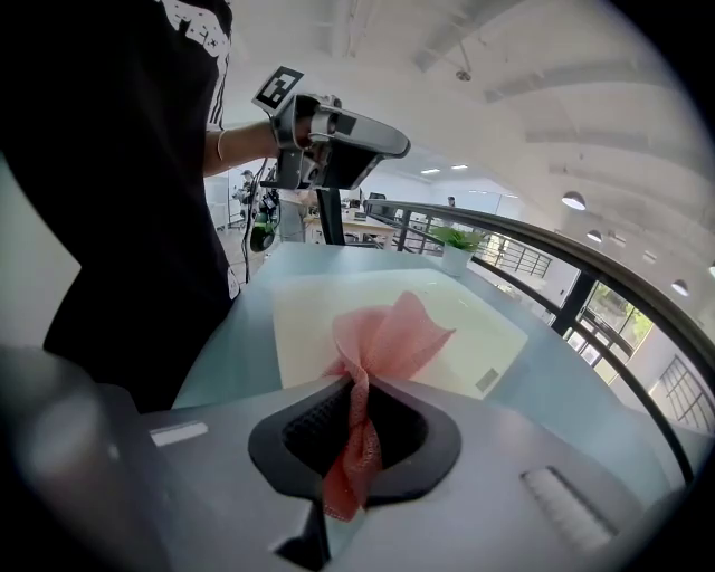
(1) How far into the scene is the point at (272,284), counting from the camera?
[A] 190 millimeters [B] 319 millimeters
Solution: [B]
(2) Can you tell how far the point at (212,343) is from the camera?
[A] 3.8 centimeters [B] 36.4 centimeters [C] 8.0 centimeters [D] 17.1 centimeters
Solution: [D]
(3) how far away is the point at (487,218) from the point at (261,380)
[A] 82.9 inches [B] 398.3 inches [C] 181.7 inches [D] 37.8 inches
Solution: [D]
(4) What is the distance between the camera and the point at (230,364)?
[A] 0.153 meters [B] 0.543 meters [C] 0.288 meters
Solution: [A]
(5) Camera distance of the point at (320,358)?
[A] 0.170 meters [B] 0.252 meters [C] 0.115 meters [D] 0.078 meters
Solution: [A]
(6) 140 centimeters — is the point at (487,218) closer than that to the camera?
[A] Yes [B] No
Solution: [A]
